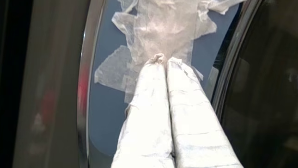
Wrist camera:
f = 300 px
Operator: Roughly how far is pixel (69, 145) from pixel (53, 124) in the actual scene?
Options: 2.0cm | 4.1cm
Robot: 2.0cm
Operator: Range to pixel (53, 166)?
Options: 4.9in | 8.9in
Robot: 8.9in
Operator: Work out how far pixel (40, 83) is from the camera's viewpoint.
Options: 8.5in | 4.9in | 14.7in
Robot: 8.5in
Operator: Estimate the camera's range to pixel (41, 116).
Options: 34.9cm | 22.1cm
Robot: 22.1cm
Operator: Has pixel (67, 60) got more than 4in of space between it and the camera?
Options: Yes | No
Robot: Yes
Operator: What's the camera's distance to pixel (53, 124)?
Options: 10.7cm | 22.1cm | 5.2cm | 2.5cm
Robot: 22.1cm
